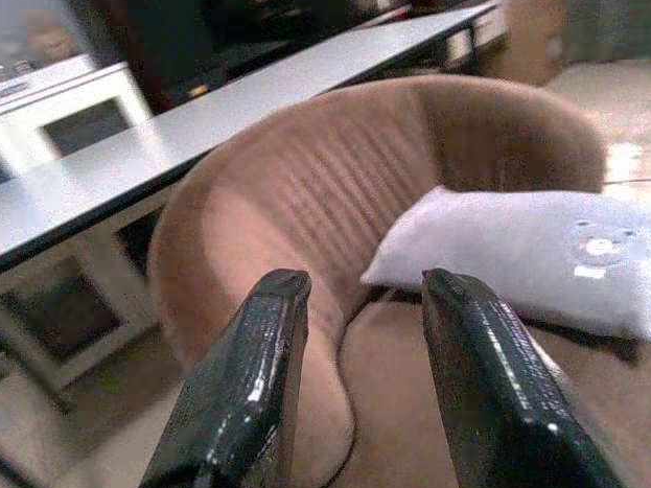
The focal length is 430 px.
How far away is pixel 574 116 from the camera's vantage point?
2.589 ft

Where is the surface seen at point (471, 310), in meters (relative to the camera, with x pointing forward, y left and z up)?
(0.075, -0.026, -0.012)

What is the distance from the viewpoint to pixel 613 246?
0.515m

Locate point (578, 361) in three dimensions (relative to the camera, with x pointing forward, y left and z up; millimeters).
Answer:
(537, -320, -148)

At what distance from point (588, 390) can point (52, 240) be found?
813mm

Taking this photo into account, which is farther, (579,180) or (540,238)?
(579,180)

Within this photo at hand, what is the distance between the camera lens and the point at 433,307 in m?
0.093

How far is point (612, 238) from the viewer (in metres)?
0.522

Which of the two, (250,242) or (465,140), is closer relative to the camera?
(250,242)

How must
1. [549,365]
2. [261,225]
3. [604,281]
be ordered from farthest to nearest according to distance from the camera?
[261,225] > [604,281] > [549,365]

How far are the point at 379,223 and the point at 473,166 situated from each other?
0.222 m

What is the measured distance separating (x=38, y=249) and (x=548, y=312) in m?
0.776

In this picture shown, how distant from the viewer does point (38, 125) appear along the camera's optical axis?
3.971ft

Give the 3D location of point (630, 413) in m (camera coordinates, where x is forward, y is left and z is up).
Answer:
(0.479, -0.344, -0.191)

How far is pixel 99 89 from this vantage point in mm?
1280

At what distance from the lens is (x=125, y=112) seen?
52.57 inches

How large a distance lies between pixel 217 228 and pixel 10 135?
3.145 ft

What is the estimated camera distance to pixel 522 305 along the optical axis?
1.862ft

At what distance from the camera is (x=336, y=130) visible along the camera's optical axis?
0.806m

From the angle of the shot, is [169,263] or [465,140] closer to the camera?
[169,263]

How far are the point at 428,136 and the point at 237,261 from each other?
483 millimetres

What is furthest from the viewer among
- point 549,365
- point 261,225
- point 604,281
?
point 261,225

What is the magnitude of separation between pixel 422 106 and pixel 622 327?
21.50 inches
